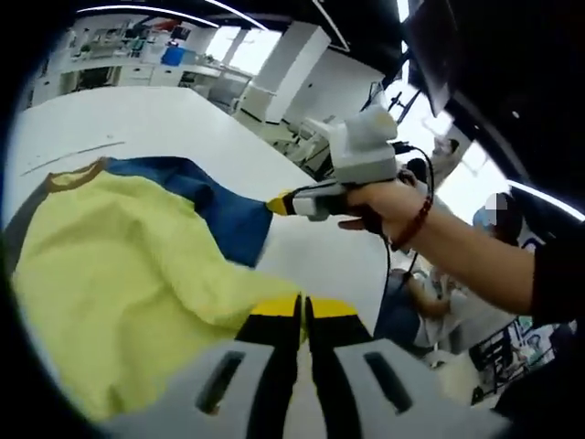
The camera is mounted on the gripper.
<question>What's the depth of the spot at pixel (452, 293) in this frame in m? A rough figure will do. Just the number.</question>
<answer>0.52</answer>
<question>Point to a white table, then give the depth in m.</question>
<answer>(164, 119), 0.39 m</answer>
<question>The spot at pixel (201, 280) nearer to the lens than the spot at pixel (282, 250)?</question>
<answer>yes</answer>
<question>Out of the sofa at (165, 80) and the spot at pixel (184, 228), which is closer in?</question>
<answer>no sofa in this image</answer>
